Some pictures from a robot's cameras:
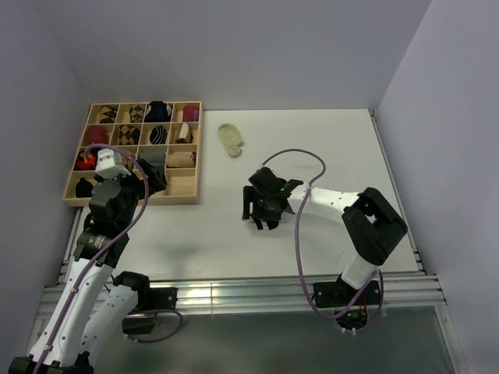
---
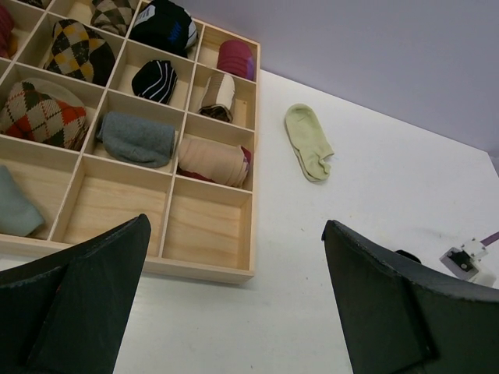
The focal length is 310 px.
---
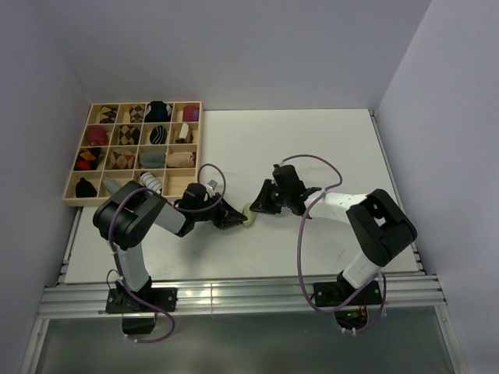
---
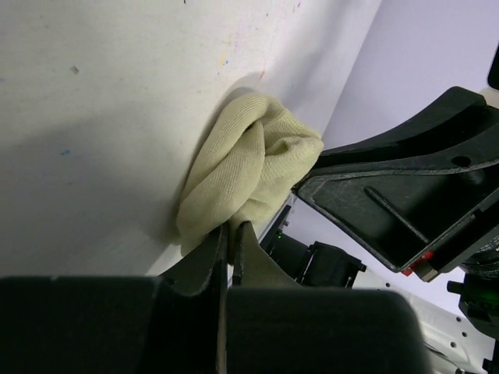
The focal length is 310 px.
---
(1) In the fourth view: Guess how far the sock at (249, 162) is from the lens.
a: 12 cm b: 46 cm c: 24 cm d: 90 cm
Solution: a
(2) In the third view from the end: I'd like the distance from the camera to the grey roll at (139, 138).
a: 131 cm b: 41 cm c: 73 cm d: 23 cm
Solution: b
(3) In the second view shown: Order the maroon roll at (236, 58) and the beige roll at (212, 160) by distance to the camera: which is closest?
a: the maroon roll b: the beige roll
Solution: b
